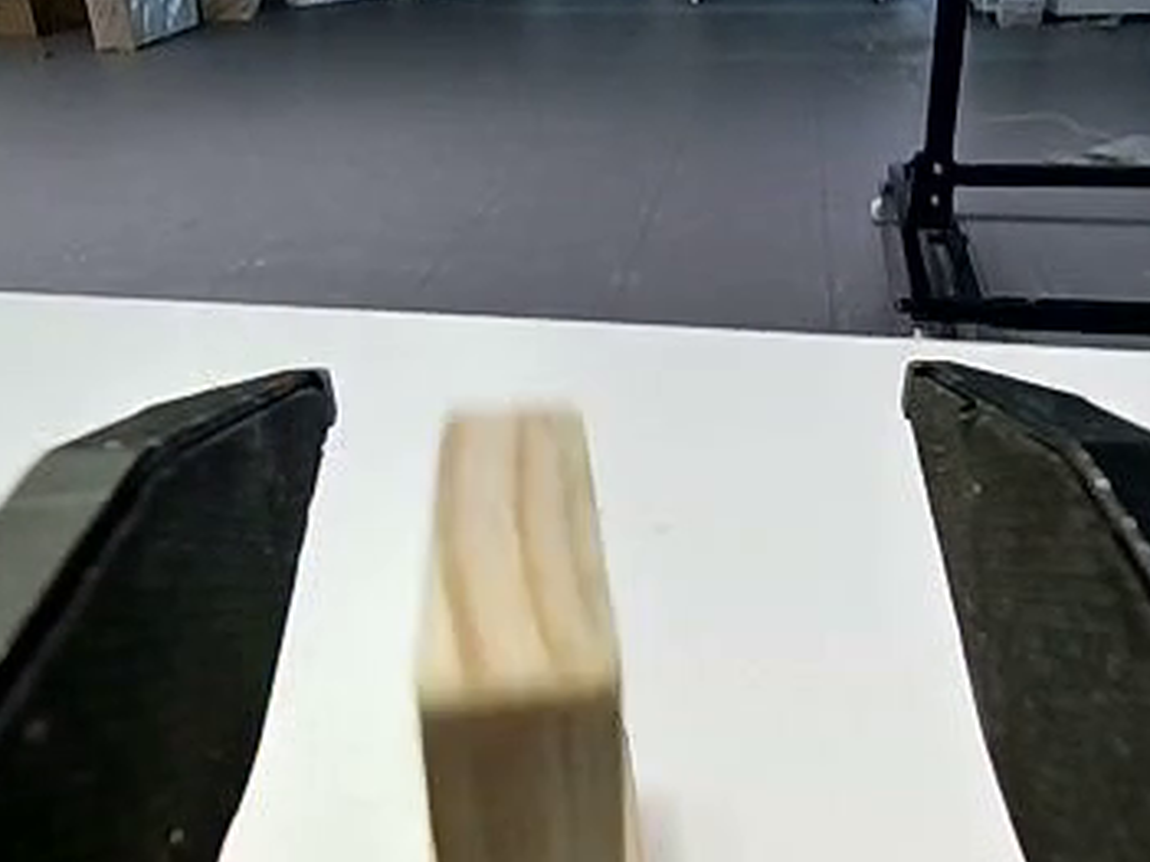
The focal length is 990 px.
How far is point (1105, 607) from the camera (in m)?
0.065
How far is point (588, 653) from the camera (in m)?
0.086
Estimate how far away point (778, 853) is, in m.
0.197
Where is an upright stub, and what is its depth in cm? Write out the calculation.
Position in the image: (529, 722)
Edge pixels: (425, 749), (628, 740)
Size in the image = sqrt((628 - 425)**2 + (749 - 740)**2) = 203 px
Actual size ~ 1.8 cm
Distance from the camera = focal length * actual size / size in the image = 990 * 1.8 / 203 = 8.8 cm
